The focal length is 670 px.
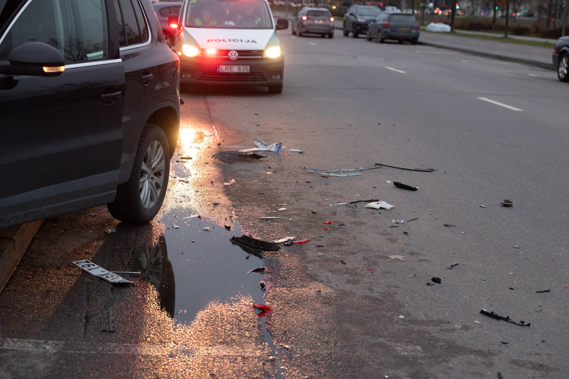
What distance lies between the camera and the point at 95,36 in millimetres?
4438

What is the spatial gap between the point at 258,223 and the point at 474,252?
67.4 inches

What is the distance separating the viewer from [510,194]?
6734mm

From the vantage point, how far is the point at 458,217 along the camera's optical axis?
592cm

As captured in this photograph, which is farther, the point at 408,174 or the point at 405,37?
the point at 405,37

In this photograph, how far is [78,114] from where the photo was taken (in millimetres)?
4074

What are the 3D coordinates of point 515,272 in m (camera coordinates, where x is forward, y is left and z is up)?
(4.67, -1.61, -0.58)

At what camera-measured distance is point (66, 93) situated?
394cm

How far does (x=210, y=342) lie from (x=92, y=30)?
2267mm

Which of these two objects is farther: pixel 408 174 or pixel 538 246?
pixel 408 174

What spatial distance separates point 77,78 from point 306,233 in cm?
219

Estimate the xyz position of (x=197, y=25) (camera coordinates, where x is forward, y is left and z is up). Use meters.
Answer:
(13.41, 1.74, 3.27)

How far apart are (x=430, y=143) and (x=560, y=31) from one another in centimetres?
4146

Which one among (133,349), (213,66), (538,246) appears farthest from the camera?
(213,66)

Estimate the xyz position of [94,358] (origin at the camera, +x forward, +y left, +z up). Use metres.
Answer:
(3.24, 0.92, -0.82)

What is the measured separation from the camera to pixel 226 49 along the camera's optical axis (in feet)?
41.7

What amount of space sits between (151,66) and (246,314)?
2.22 meters

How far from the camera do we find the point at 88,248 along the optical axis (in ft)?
15.4

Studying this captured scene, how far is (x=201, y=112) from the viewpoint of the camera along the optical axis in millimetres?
11078

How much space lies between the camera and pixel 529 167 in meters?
7.93

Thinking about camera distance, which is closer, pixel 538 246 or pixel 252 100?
pixel 538 246

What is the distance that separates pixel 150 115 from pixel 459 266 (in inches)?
102

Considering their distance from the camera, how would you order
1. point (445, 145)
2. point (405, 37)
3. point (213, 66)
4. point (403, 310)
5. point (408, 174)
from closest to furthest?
1. point (403, 310)
2. point (408, 174)
3. point (445, 145)
4. point (213, 66)
5. point (405, 37)
